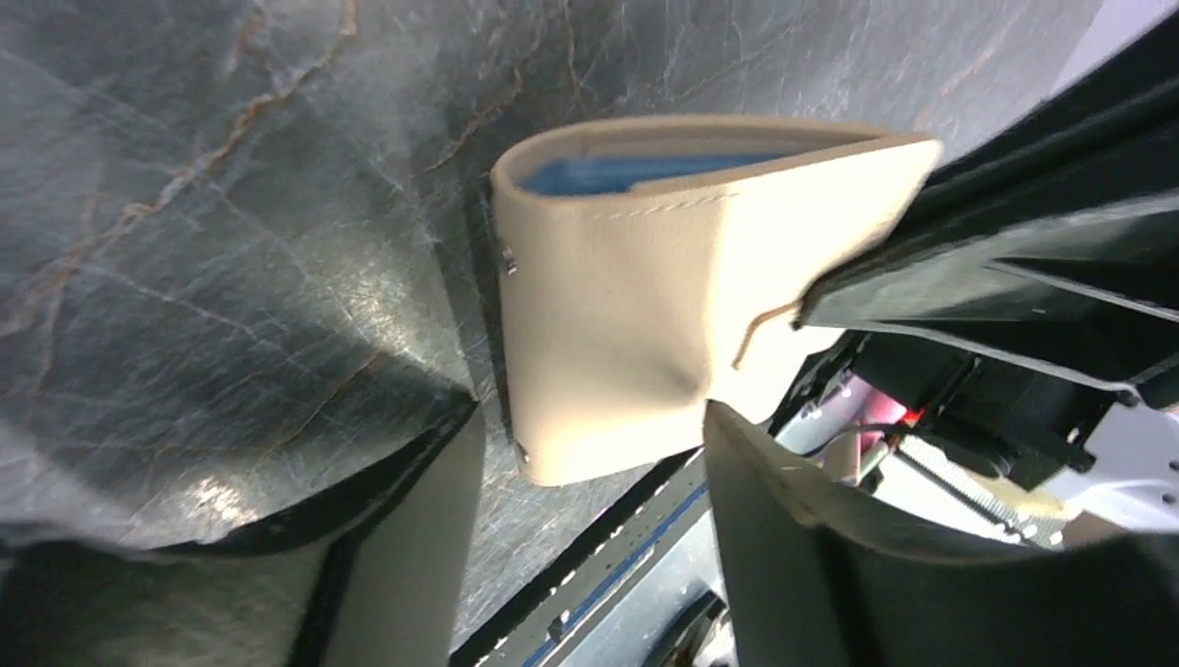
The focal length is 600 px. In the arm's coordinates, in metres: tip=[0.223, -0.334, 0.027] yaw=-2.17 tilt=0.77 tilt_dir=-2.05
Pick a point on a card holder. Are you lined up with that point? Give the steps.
Card holder: pixel (677, 218)
Where the gripper would land, going straight down: (591, 410)
Gap right in the picture ~ 0.003 m
Gap up in the picture ~ 0.064 m
Picture right, in the arm's axes = (cos(yaw), sin(yaw)) = (cos(-2.17), sin(-2.17)) = (-0.564, -0.826)
Picture up, in the arm's axes = (-sin(yaw), cos(yaw)) = (0.826, -0.564)
Move = gap right * picture right + gap up * picture up = 0.003 * (-0.564, -0.826) + 0.064 * (0.826, -0.564) = (0.051, -0.039) m
Target = tip + move = (0.223, -0.334) + (0.051, -0.039) = (0.274, -0.373) m
Length of the move = sqrt(0.051**2 + (-0.039)**2) = 0.064 m
Lined up (within 0.02 m)? 0.064 >= 0.02, so no
